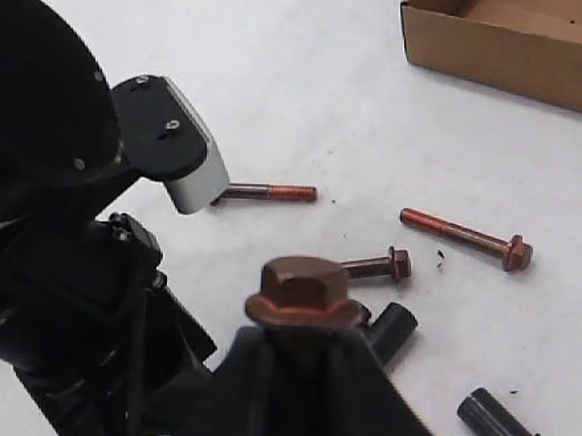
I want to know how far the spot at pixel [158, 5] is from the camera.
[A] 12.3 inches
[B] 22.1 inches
B
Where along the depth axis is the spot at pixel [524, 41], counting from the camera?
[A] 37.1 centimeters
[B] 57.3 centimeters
A
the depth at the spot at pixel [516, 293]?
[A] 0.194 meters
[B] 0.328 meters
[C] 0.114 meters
B
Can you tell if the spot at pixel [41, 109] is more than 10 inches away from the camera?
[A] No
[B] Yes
A
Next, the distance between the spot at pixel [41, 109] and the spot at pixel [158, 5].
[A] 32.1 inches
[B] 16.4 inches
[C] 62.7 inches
B
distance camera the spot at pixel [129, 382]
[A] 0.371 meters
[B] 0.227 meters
B
